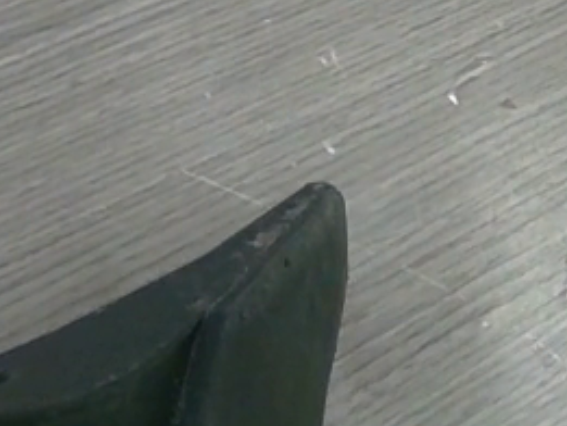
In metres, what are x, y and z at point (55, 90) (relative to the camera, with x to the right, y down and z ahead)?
(-0.050, -0.029, 0.233)

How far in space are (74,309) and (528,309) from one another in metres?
0.107

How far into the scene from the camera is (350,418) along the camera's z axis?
0.233m

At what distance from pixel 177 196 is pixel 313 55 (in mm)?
47

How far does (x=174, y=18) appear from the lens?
23.7 cm

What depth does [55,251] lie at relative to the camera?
23.1cm

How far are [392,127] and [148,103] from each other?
0.058 m

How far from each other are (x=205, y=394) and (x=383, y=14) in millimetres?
167

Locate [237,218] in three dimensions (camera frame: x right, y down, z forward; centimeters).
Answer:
(-1.0, 0.1, 23.5)

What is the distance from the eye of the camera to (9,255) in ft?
0.753

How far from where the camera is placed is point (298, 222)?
12.9 centimetres

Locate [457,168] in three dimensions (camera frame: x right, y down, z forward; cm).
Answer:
(4.4, -1.1, 24.0)

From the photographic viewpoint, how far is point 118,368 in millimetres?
85

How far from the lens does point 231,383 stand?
0.099 metres

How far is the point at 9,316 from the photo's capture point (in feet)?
0.750

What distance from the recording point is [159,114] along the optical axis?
0.235 m
